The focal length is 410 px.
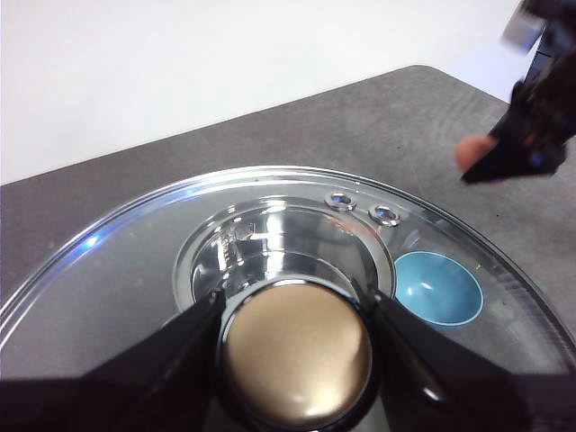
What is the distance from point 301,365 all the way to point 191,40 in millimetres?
803

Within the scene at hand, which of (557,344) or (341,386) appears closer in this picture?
(341,386)

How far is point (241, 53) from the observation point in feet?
2.819

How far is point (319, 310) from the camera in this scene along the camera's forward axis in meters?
0.106

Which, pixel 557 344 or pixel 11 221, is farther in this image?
pixel 11 221

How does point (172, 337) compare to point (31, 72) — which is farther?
point (31, 72)

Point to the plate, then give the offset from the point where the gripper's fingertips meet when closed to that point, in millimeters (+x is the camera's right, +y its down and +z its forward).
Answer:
(438, 288), offset (199, 73, 433)

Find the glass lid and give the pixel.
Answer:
[118,288]

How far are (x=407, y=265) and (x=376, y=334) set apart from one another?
1.572ft

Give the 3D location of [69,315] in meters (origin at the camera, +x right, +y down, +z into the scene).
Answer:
(-0.094, 0.041, 0.172)

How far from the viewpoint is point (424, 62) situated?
1213mm

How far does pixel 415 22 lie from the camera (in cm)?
109.0

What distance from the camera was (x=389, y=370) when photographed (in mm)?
103

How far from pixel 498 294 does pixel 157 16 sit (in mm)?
746

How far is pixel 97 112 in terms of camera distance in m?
0.762

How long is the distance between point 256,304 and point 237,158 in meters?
0.740

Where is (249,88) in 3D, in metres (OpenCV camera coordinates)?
(-0.102, -0.290, 0.926)

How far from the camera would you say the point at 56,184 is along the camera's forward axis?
29.83 inches

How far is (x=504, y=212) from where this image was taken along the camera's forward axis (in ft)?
2.350
